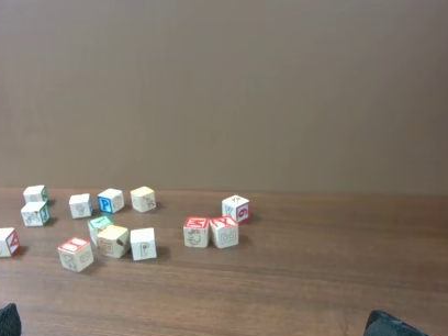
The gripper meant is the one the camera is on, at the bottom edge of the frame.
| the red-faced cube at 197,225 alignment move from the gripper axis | Right 4 mm / down 159 mm. |
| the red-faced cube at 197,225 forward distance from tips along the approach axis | 341 mm. |
